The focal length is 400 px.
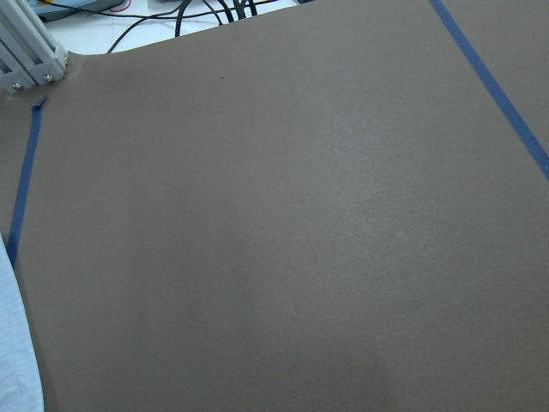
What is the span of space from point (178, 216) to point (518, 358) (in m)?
0.237

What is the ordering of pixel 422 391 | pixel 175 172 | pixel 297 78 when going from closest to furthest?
pixel 422 391, pixel 175 172, pixel 297 78

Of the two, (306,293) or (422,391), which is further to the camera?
(306,293)

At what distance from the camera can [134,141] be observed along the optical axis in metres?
0.351

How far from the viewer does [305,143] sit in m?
0.318

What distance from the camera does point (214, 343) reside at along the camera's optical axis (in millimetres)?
249

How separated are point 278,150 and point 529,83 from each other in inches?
8.12

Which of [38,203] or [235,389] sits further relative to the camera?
[38,203]

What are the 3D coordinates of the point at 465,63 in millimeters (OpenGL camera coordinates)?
(160, 119, -335)

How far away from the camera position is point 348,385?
0.224m

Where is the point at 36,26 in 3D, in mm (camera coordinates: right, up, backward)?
(-223, 167, -368)

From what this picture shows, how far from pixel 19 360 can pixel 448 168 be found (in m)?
0.322

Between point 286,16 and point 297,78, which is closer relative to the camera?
point 297,78

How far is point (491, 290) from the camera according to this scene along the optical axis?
23.8cm

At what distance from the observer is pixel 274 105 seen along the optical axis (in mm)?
346

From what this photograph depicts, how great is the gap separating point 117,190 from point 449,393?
0.897 feet

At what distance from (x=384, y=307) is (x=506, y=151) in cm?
14.9

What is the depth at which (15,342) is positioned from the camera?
10.58 inches

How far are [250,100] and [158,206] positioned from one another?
0.125 meters

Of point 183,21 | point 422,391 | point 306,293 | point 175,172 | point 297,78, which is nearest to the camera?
point 422,391

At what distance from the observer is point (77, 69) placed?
1.339 ft

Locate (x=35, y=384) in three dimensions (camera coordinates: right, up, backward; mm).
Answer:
(-153, -114, -251)

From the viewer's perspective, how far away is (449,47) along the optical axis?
34.8 cm
